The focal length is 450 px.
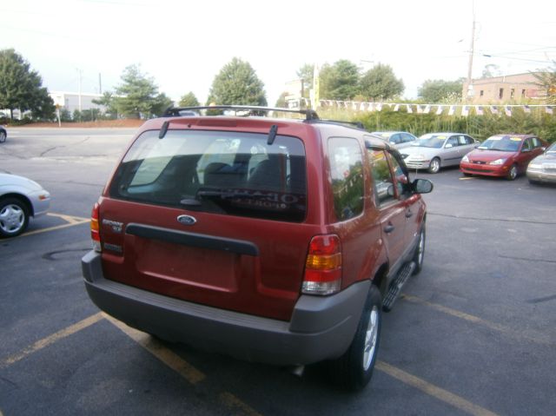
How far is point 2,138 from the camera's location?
1024 inches

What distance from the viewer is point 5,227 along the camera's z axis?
21.6 feet

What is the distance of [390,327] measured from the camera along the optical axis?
4035mm

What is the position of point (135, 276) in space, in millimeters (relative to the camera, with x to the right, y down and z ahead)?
(-932, 450, 2932)

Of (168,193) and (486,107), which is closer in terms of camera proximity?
(168,193)

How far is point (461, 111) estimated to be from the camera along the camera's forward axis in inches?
1022

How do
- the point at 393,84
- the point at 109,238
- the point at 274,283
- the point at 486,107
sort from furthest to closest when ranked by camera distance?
the point at 393,84 > the point at 486,107 > the point at 109,238 > the point at 274,283

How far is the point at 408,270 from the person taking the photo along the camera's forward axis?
189 inches

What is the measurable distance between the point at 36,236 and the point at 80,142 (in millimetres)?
23240

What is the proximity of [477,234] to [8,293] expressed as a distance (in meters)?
6.96

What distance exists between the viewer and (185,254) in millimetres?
2736

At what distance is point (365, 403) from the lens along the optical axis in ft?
9.61

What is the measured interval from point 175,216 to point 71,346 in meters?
1.65

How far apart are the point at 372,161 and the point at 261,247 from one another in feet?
4.52

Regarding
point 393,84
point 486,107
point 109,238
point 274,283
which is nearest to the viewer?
point 274,283

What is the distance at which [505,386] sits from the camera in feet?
10.4

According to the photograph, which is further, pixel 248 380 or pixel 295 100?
pixel 295 100

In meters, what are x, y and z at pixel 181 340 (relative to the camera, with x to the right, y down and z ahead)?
(-0.59, 0.81, 2.74)

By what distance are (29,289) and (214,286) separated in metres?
2.99

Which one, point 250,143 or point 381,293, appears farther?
point 381,293

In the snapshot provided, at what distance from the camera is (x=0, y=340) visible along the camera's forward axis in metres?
3.60

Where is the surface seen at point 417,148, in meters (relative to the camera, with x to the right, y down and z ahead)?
(5.53, -2.34, 17.73)

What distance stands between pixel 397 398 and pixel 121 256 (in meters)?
2.08
